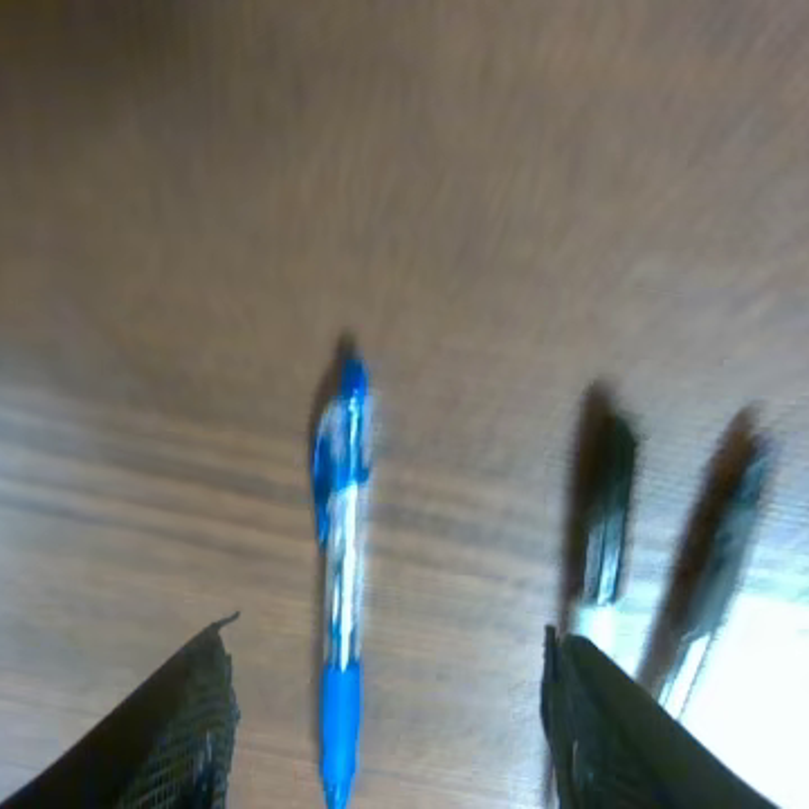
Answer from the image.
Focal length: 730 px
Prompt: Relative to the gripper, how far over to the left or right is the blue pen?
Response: Left by 1.4 centimeters

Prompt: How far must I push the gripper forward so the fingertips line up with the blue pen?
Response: About 10.7 centimeters

